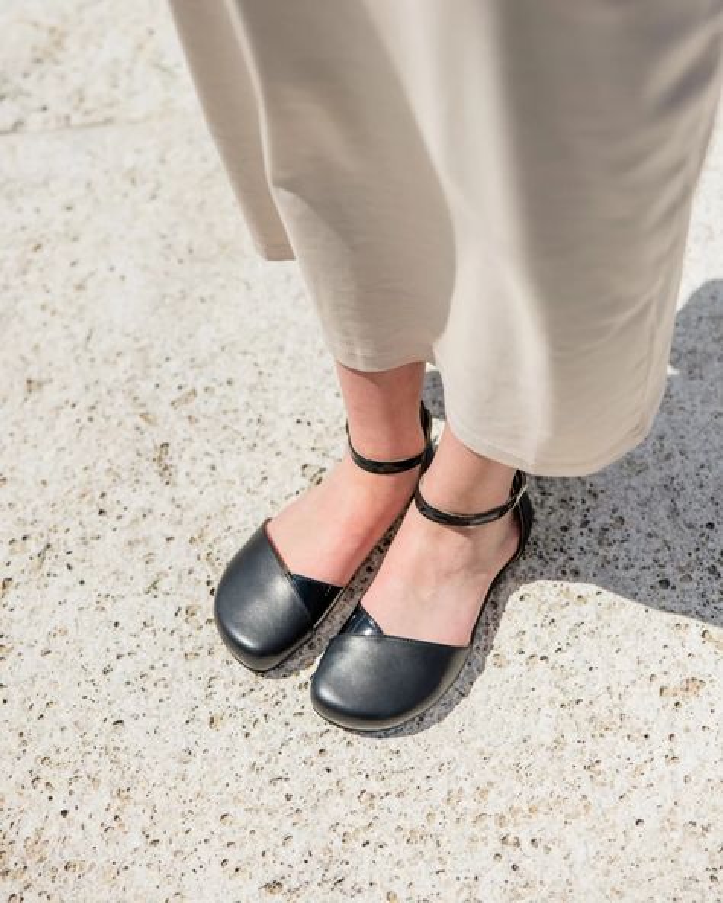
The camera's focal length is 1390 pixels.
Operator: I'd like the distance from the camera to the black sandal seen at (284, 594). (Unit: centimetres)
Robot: about 94.6 cm
